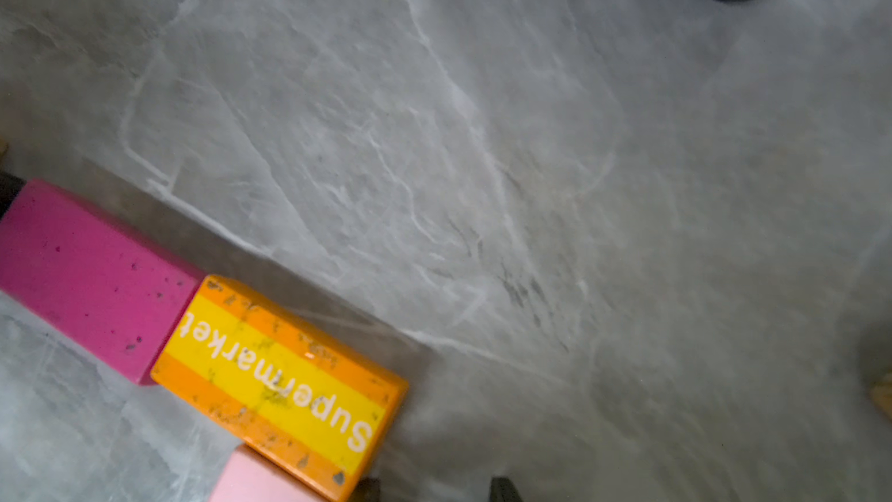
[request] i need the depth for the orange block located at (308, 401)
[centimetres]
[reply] 9.2
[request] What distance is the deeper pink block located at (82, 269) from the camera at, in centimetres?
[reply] 10.2
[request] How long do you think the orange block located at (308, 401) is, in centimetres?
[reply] 5.8
